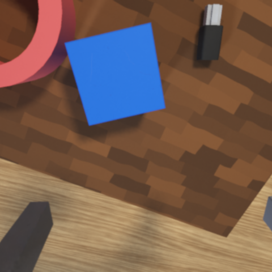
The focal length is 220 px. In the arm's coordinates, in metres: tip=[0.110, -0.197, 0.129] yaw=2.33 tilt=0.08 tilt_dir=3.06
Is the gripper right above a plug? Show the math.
Plug: pixel (210, 34)
Going straight down, the gripper lands at: (135, 127)
Gap right in the image ≈ 0.062 m
Gap up in the image ≈ 0.081 m
Image right, in the arm's axes = (cos(yaw), sin(yaw)) = (cos(2.33), sin(2.33)) = (-0.688, 0.725)
Image up, in the arm's axes = (-sin(yaw), cos(yaw)) = (-0.725, -0.688)
Move = gap right · image right + gap up · image up = 0.062 · (-0.688, 0.725) + 0.081 · (-0.725, -0.688) = (-0.101, -0.011) m
Target = tip + move = (0.110, -0.197) + (-0.101, -0.011) = (0.009, -0.208) m
Length of the move = √((-0.101)² + (-0.011)²) = 0.102 m
Lined up (within 0.02 m)? 0.102 ≥ 0.02, so no
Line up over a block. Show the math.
Block: pixel (117, 73)
Going straight down, the gripper lands at: (135, 127)
Gap right in the image ≈ -0.015 m
Gap up in the image ≈ 0.055 m
Image right, in the arm's axes = (cos(yaw), sin(yaw)) = (cos(2.33), sin(2.33)) = (-0.688, 0.725)
Image up, in the arm's axes = (-sin(yaw), cos(yaw)) = (-0.725, -0.688)
Move = gap right · image right + gap up · image up = -0.015 · (-0.688, 0.725) + 0.055 · (-0.725, -0.688) = (-0.030, -0.049) m
Target = tip + move = (0.110, -0.197) + (-0.030, -0.049) = (0.080, -0.246) m
Length of the move = √((-0.030)² + (-0.049)²) = 0.057 m
Lined up before the move (within 0.02 m)? 0.057 ≥ 0.02, so no
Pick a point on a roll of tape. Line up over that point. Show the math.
Roll of tape: pixel (25, 66)
Going straight down, the gripper lands at: (135, 127)
Gap right in the image ≈ -0.077 m
Gap up in the image ≈ 0.062 m
Image right, in the arm's axes = (cos(yaw), sin(yaw)) = (cos(2.33), sin(2.33)) = (-0.688, 0.725)
Image up, in the arm's axes = (-sin(yaw), cos(yaw)) = (-0.725, -0.688)
Move = gap right · image right + gap up · image up = -0.077 · (-0.688, 0.725) + 0.062 · (-0.725, -0.688) = (0.008, -0.098) m
Target = tip + move = (0.110, -0.197) + (0.008, -0.098) = (0.118, -0.295) m
Length of the move = √(0.008² + (-0.098)²) = 0.098 m
Lined up before the move (within 0.02 m)? 0.098 ≥ 0.02, so no
